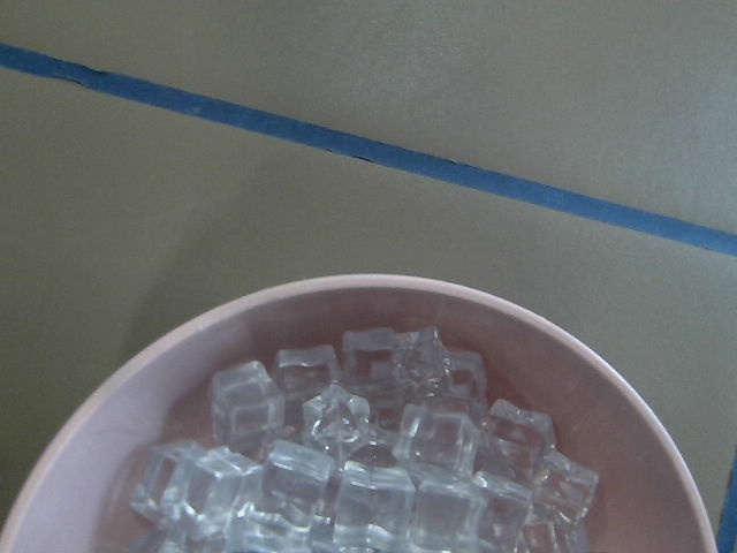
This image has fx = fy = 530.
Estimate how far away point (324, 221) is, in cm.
24.1
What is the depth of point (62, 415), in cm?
23.0
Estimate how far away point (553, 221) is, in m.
0.250
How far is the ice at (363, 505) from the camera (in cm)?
18.4
